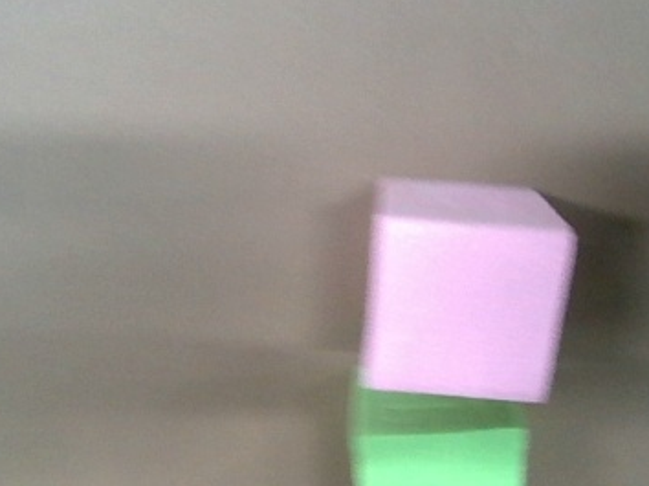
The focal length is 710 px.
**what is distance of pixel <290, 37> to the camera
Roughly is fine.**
0.26 meters

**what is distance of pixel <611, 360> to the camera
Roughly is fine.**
0.28 meters

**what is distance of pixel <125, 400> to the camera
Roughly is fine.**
0.31 meters

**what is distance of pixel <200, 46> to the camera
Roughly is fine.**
0.26 meters

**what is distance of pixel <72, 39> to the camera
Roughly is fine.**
0.27 meters

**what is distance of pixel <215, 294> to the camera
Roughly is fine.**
0.29 meters

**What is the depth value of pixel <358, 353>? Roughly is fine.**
0.29 meters

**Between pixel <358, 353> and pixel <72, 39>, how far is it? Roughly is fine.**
0.16 meters

